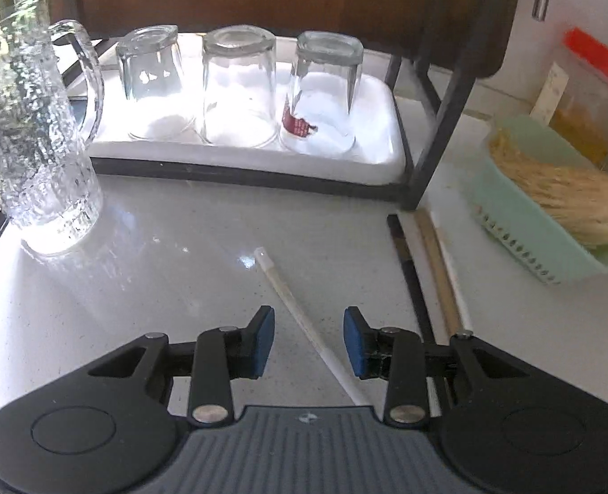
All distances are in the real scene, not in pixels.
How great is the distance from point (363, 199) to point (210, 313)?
0.434ft

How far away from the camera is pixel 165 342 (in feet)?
0.293

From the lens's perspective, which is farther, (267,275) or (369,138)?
(369,138)

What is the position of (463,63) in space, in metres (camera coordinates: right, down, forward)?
(0.084, -0.096, 0.143)

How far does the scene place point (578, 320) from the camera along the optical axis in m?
0.196

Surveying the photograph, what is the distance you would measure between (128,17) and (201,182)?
0.516 ft

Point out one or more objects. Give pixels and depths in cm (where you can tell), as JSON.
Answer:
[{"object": "textured glass mug", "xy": [19, 134]}, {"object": "white chopstick", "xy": [453, 275], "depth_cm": 20.7}, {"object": "white tray", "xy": [381, 152], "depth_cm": 24.6}]

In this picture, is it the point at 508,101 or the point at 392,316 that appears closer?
the point at 392,316

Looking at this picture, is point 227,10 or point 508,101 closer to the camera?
point 227,10

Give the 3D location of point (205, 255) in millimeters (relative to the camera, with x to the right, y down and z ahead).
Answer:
(-61, 5, 202)

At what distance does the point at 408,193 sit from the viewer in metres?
0.226

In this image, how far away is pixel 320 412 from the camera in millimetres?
62

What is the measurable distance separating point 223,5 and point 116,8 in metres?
0.091

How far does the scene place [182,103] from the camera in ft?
0.834

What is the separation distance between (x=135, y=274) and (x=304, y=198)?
12.4 centimetres

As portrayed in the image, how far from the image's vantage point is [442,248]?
0.718 ft

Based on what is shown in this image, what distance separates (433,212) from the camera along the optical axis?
23.8 cm

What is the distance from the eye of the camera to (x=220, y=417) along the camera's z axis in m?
0.060
